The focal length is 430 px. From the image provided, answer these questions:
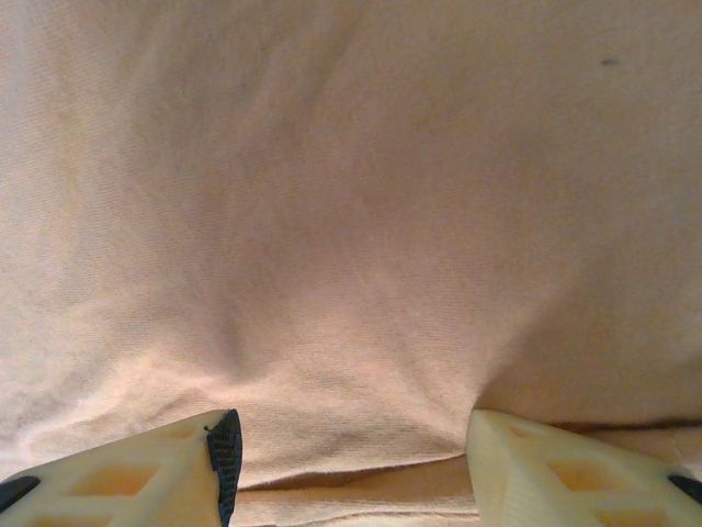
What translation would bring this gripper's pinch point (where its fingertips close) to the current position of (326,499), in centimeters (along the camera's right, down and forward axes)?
(-0.7, 2.4, 1.7)

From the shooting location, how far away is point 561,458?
7.0 centimetres

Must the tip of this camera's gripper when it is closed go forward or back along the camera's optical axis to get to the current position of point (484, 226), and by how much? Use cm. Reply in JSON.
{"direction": "back", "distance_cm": 2.0}

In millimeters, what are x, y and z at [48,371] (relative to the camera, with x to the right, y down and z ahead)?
(-93, 32, 131)

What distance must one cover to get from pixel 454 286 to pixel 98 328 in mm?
95

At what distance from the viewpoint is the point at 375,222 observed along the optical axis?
79 millimetres

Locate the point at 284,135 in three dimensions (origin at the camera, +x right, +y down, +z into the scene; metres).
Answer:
(-0.012, -0.023, 0.076)

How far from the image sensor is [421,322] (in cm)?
8.6

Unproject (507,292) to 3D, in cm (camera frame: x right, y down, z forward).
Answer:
(2.8, 0.4, 7.8)

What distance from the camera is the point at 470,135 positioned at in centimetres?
6.8

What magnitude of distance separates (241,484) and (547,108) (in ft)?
0.394

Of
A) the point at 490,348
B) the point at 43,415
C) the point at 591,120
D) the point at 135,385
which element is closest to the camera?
the point at 591,120

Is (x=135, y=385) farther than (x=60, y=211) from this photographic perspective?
Yes

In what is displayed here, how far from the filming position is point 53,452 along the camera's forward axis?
15.7 centimetres

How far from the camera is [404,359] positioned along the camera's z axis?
0.091m

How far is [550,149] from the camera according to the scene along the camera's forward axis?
0.215ft

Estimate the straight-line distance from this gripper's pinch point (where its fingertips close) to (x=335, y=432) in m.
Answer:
0.015

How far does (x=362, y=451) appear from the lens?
10.7cm

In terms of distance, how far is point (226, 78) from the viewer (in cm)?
7.4

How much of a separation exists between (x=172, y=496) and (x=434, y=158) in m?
0.065

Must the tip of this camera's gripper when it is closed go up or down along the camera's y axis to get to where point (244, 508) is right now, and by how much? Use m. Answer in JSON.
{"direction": "down", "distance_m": 0.032}

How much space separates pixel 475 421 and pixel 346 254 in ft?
0.141

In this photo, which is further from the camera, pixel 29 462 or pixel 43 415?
pixel 29 462

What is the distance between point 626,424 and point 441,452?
3.9 cm

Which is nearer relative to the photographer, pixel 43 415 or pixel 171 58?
pixel 171 58

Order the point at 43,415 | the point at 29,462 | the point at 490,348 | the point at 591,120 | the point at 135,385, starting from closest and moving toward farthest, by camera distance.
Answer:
the point at 591,120, the point at 490,348, the point at 135,385, the point at 43,415, the point at 29,462

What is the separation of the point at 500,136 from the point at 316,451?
8.7 cm
